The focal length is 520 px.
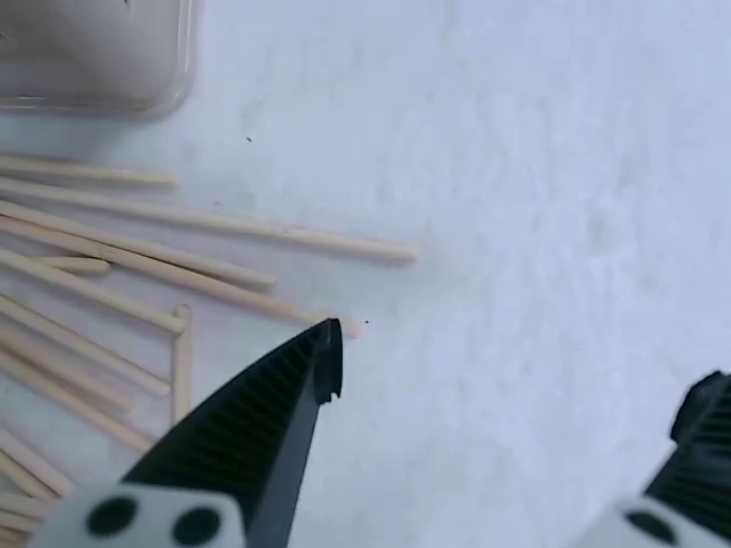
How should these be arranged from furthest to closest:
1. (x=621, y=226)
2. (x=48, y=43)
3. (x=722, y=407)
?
(x=621, y=226), (x=48, y=43), (x=722, y=407)

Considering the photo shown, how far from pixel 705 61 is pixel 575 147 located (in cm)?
5.8

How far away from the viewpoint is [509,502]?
18.7cm

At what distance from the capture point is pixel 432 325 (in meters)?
0.189

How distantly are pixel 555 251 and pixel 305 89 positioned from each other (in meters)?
0.110

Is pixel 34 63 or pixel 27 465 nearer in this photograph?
pixel 34 63

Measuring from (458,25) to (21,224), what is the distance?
17.7 centimetres

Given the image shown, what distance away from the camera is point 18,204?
7.58 inches

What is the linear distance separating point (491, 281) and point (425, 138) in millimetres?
58

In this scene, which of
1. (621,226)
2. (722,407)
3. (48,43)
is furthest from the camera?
(621,226)

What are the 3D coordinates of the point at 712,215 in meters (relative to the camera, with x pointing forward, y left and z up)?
(0.188, -0.128, 0.018)

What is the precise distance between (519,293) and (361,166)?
74 mm

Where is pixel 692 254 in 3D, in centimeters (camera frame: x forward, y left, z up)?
(18.8, -12.0, 0.4)

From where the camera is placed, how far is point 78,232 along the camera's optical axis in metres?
0.191

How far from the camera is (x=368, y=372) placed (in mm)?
190

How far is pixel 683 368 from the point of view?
186 mm

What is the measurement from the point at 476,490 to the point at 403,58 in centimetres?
16.0

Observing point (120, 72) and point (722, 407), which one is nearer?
point (722, 407)

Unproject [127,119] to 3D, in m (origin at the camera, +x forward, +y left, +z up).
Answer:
(0.191, 0.085, 0.054)

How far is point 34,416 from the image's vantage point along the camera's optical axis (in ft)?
0.635

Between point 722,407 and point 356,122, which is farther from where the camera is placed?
point 356,122

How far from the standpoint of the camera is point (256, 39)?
7.65 inches

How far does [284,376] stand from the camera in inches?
4.32
